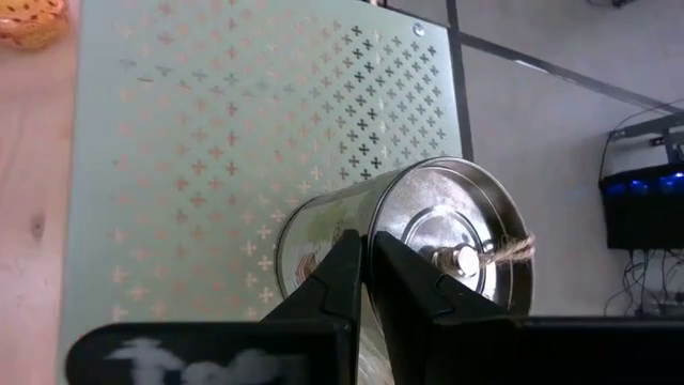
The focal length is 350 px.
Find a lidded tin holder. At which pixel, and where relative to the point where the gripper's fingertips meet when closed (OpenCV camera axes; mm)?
(428, 195), offset (21, -17, 18)

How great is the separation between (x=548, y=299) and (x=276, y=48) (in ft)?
6.870

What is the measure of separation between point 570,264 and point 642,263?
73.8 centimetres

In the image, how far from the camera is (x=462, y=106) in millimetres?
1732

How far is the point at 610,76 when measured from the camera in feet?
8.303

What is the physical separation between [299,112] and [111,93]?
9.1cm

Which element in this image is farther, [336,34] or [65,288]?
[336,34]

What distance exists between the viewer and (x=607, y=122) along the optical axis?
240.2 centimetres

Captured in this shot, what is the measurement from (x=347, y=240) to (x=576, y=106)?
2.704 m

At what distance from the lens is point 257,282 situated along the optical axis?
6.84 inches

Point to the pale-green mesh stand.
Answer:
(203, 118)

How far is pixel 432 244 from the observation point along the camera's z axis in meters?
0.122

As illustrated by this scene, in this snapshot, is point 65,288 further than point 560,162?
No

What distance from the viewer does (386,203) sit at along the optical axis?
11.8 centimetres

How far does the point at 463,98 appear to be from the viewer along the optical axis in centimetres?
174.3

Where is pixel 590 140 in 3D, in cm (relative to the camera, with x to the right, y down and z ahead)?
(164.5, -33.3, 226.2)

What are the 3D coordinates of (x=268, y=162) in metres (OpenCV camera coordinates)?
(-0.038, -0.016, 0.186)

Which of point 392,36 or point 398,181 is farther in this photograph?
point 392,36

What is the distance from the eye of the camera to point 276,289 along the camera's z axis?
177 millimetres
